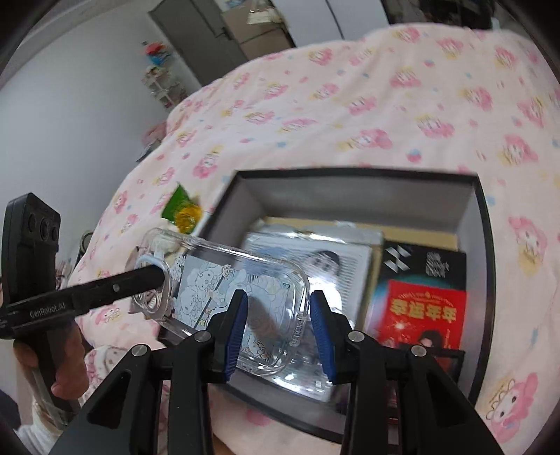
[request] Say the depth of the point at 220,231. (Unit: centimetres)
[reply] 27.1 cm.
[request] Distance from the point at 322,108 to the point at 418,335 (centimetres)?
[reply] 54.4 cm.
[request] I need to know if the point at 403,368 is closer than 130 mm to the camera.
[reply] Yes.
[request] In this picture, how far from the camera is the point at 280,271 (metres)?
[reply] 0.135 m.
